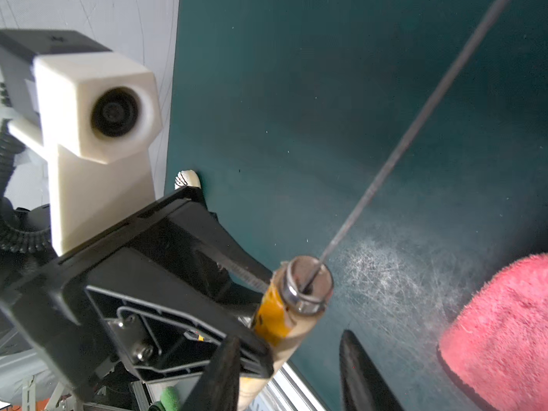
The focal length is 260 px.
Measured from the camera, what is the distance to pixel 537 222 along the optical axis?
0.163 metres

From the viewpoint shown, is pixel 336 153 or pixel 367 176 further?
pixel 336 153

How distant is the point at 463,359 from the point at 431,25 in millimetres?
230

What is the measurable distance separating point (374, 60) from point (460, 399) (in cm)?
27.6

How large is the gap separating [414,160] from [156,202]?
0.199 meters

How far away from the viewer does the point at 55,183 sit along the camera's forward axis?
0.098 m

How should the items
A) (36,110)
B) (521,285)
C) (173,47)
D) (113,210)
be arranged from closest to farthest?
1. (36,110)
2. (113,210)
3. (521,285)
4. (173,47)

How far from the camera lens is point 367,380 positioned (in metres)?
0.066

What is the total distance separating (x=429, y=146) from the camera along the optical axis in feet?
0.677

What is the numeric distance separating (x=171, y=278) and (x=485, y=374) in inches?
8.07

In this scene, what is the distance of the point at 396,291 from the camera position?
234mm

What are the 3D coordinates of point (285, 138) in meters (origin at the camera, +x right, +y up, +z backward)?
(0.016, 0.079, -0.327)

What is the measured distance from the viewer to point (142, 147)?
4.10 inches

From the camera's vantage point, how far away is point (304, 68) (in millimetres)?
298

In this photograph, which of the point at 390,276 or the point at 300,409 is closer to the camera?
the point at 390,276

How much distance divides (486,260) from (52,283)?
252 mm

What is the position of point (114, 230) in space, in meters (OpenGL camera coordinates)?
(-0.072, -0.010, -0.122)

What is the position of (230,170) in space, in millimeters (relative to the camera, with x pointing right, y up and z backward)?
(-68, 53, -423)

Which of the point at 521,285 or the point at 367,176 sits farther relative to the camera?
the point at 367,176

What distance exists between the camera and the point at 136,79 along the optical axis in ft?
0.297

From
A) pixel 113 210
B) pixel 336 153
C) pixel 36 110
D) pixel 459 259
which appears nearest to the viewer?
pixel 36 110

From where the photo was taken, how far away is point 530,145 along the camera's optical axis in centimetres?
16.2

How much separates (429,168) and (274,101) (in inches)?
8.13
